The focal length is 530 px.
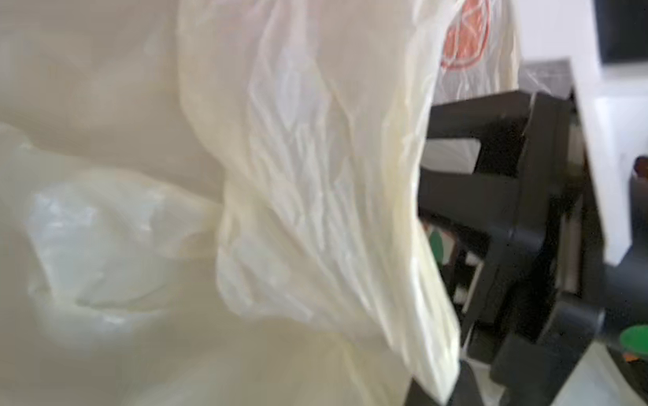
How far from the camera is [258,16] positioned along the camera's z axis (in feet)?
0.349

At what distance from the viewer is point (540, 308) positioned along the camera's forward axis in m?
0.156

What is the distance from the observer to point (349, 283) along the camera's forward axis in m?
0.103

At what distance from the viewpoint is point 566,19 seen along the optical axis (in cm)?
10.7

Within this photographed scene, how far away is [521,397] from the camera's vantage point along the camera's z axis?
0.168 meters

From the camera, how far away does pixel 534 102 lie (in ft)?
0.589

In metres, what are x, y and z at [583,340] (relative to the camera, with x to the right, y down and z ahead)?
(0.070, 0.034, 0.140)

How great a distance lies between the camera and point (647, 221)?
15.6 cm

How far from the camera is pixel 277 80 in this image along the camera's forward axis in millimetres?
104

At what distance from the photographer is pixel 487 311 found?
0.169 metres

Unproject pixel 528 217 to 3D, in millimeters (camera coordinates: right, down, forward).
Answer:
(60, 4, 150)

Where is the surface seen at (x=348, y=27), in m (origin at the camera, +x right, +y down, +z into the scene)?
(0.005, -0.032, 0.102)
